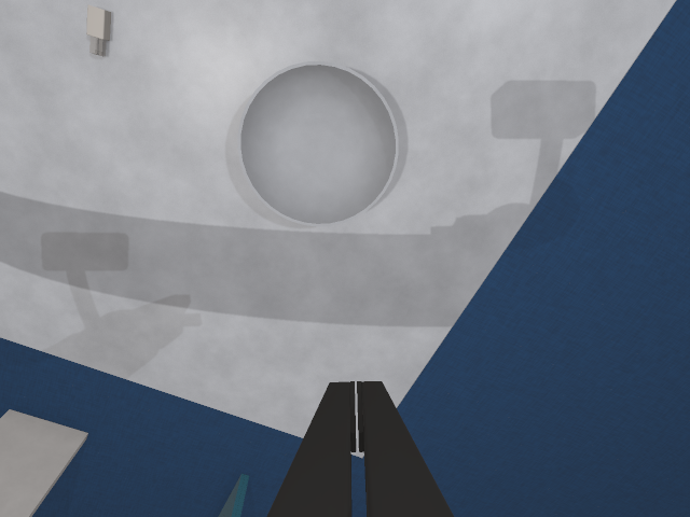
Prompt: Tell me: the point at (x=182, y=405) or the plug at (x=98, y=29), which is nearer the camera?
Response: the plug at (x=98, y=29)

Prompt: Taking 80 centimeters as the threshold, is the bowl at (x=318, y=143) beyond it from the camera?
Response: nope

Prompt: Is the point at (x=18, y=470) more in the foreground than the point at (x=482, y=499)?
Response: yep

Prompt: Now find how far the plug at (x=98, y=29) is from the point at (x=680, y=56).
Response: approximately 139.1 centimeters

